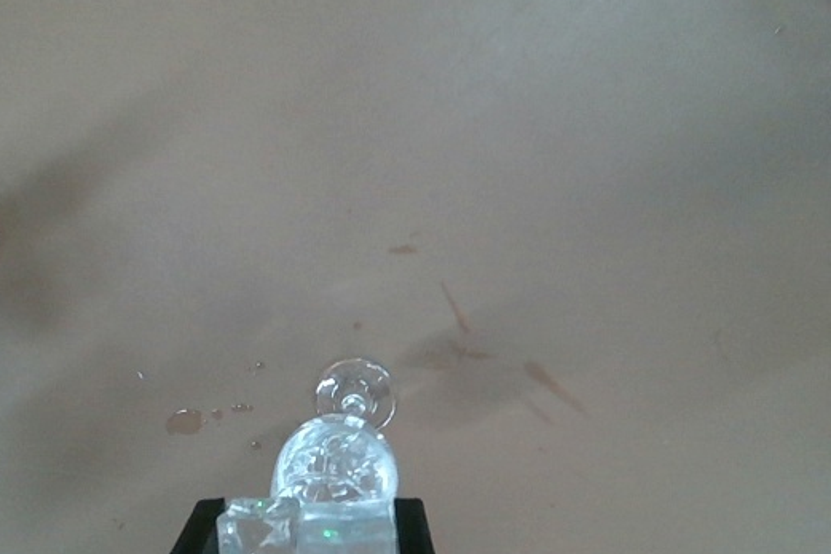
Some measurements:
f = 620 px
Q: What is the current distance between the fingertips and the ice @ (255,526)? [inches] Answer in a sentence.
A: The Euclidean distance from the gripper fingertips to the ice @ (255,526) is 0.9 inches.
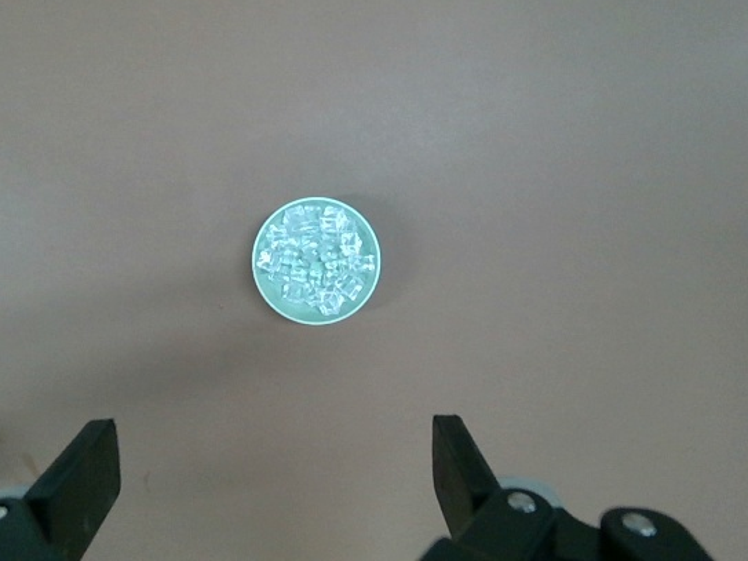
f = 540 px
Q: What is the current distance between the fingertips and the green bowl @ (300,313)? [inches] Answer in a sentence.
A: The Euclidean distance from the gripper fingertips to the green bowl @ (300,313) is 15.9 inches.
